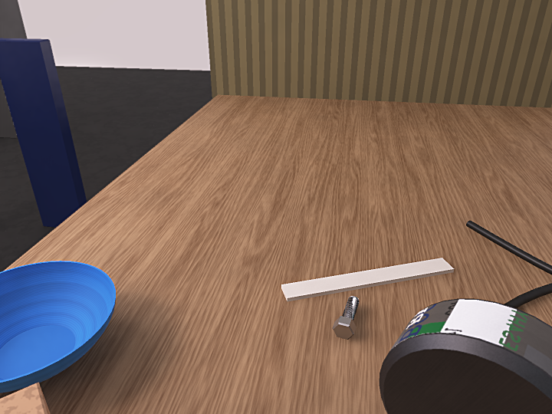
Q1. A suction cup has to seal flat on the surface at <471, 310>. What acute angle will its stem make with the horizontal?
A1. approximately 70 deg

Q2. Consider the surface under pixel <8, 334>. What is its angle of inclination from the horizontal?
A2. approximately 33 deg

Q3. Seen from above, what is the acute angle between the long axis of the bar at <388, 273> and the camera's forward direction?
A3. approximately 75 deg

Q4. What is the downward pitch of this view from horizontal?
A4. approximately 28 deg

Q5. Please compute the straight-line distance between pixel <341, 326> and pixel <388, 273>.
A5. approximately 0.080 metres

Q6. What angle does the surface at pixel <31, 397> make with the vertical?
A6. approximately 90 deg

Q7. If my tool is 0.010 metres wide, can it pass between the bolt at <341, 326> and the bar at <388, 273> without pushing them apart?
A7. yes

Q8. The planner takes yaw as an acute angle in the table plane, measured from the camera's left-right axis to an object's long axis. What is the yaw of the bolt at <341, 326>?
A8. approximately 69 deg

